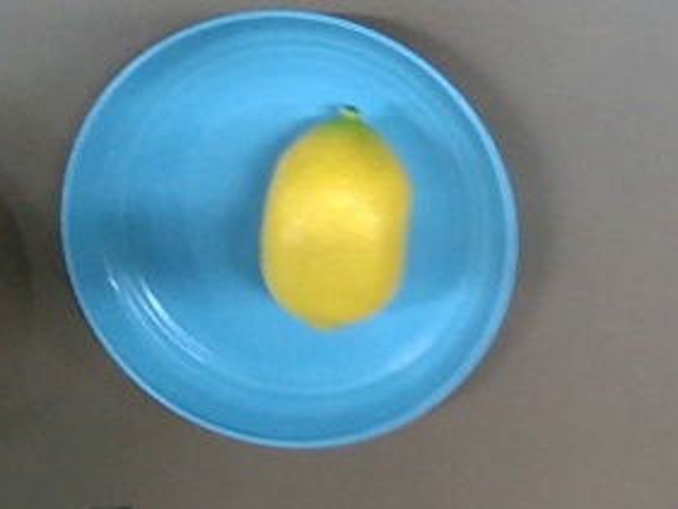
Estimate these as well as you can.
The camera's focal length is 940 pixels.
1. If the two vertical halves of the frame changed places, would the part of the blue plate at (177,148) be found to the left of the centre line? Answer in JSON.
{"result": "no"}
2. Counting pixel columns from the left edge, does the blue plate at (177,148) come before the middle column? Answer in JSON.
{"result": "yes"}
